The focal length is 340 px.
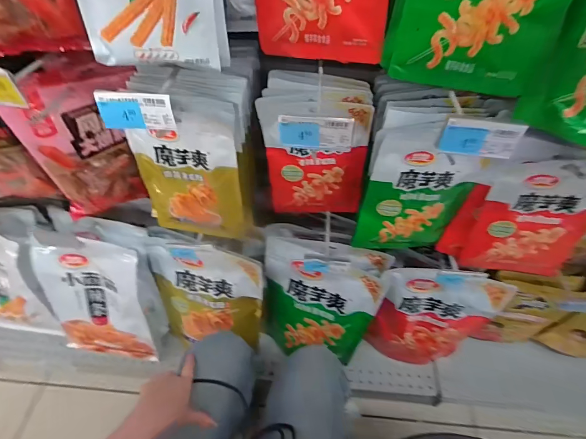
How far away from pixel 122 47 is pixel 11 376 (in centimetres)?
101.9

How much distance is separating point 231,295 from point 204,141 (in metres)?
0.37

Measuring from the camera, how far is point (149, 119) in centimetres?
37.7

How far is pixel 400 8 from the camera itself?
0.39 metres

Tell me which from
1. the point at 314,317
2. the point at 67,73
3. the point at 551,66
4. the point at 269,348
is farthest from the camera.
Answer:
the point at 269,348

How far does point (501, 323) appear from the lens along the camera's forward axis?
0.81 m

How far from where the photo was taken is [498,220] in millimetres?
524

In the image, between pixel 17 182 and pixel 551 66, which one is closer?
pixel 551 66

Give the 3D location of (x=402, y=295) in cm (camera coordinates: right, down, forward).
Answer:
(22.7, 15.8, 69.6)

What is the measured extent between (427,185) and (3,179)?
713 mm

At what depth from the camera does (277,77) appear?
54.0cm

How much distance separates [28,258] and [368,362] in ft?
2.64

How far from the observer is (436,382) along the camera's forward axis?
0.85 m

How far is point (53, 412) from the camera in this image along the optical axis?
96.9 cm

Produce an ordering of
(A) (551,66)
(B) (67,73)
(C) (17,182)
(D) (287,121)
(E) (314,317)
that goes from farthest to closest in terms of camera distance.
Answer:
1. (E) (314,317)
2. (C) (17,182)
3. (B) (67,73)
4. (A) (551,66)
5. (D) (287,121)

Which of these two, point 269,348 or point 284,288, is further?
point 269,348

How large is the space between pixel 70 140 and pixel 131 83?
5.26 inches

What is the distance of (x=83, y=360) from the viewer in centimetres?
98.5

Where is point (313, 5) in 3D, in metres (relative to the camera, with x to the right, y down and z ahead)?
(0.026, -0.259, 0.407)

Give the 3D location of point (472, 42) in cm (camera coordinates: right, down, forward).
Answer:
(20.6, -20.3, 37.8)

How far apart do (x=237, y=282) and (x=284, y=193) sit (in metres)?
0.22

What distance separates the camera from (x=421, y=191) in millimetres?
509

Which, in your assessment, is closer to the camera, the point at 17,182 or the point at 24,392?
the point at 17,182
